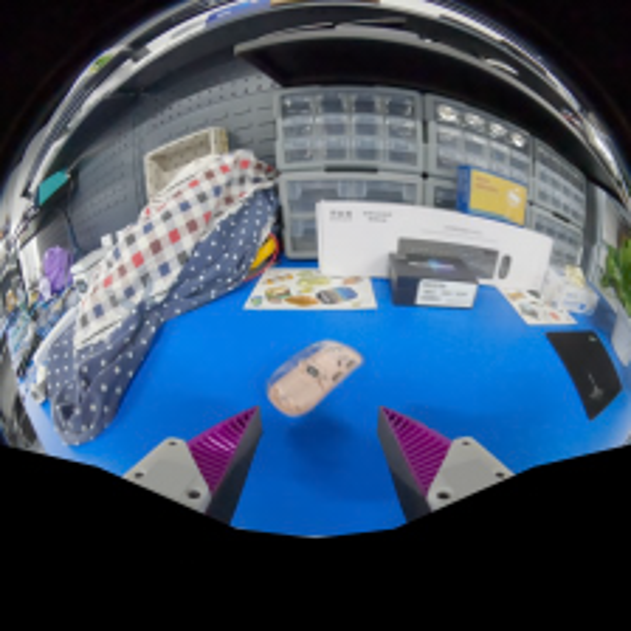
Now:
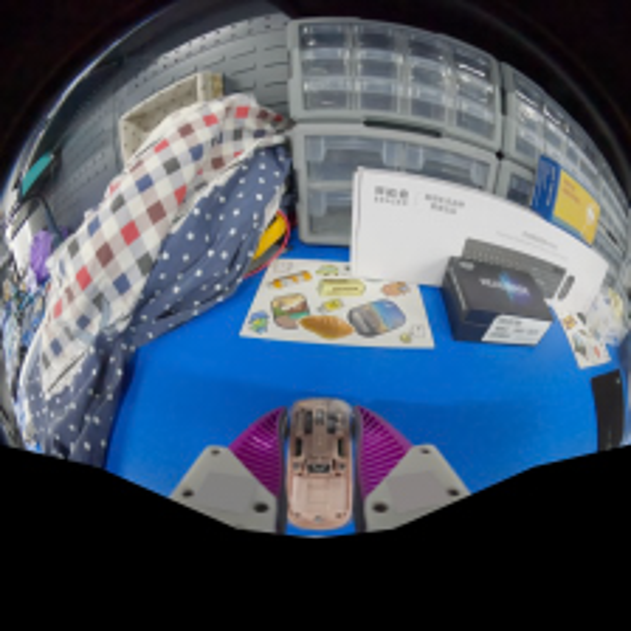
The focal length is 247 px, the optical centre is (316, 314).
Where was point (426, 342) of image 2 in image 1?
[371, 305]
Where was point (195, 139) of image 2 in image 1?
[216, 181]
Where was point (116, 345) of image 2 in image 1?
[152, 313]
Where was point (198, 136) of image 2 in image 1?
[217, 179]
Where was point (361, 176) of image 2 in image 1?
[321, 204]
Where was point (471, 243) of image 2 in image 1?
[404, 242]
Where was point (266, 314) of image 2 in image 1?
[261, 296]
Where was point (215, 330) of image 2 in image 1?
[226, 308]
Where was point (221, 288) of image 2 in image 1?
[231, 281]
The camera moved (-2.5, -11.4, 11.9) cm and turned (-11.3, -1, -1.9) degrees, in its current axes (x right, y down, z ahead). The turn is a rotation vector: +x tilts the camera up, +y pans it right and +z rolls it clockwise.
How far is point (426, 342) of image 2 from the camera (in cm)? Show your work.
Same point in image 1: (371, 305)
Lens distortion: too large to triangulate
Estimated depth ≈ 24.8 cm
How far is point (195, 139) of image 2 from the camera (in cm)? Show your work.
Same point in image 1: (216, 181)
Lens distortion: too large to triangulate
Estimated depth ≈ 20.8 cm
